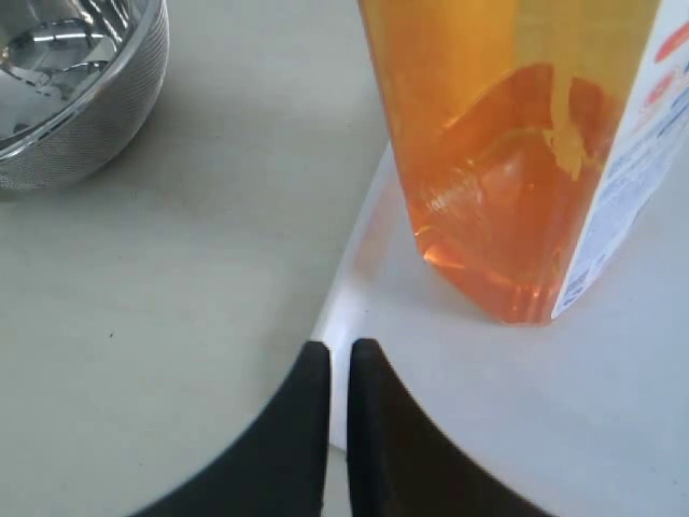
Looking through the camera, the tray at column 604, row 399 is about 227 millimeters away.
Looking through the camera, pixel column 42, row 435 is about 272 millimeters away.
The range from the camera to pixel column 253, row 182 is 323 millimeters.
